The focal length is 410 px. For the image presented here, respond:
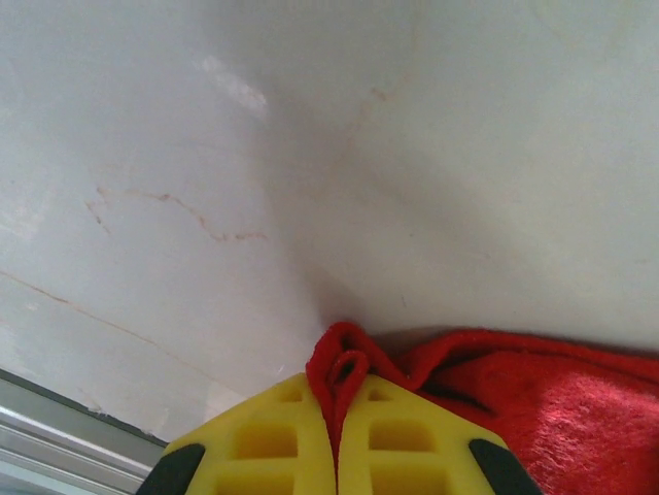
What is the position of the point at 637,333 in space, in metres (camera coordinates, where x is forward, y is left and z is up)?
(0.085, -0.065, -0.018)

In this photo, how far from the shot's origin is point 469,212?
0.233 feet

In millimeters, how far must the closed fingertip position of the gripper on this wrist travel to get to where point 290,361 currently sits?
19

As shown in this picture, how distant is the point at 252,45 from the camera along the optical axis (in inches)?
2.27

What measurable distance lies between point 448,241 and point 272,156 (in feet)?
0.117

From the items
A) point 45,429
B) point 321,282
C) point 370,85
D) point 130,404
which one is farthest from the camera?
point 45,429

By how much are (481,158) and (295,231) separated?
0.036 m

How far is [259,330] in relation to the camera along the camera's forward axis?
100 mm

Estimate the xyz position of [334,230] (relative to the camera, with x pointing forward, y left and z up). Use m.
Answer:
(0.077, -0.001, 0.003)

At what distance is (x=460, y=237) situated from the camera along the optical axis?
0.075 meters

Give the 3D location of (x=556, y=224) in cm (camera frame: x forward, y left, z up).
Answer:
(7.0, -4.0, 0.4)

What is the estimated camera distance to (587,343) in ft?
0.292

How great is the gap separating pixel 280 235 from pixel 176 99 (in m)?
0.030

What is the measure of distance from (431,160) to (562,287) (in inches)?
1.54

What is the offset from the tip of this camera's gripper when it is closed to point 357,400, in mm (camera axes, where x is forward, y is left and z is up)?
(-16, -4, 5)

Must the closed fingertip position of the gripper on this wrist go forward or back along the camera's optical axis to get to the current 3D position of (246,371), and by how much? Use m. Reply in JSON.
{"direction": "forward", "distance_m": 0.020}

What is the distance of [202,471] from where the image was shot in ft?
0.185

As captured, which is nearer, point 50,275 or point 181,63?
point 181,63

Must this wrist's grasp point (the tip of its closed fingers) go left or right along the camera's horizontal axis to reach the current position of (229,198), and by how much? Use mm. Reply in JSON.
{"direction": "left", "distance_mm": 20}

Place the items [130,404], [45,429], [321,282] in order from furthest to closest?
1. [45,429]
2. [130,404]
3. [321,282]

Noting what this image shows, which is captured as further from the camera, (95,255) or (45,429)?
(45,429)

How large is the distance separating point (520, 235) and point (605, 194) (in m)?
0.014

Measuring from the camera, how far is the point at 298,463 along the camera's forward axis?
0.058m

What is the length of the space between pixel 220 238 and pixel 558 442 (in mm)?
98

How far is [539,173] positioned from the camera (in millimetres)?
65

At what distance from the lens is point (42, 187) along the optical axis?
0.260 feet

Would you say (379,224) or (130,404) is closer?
(379,224)
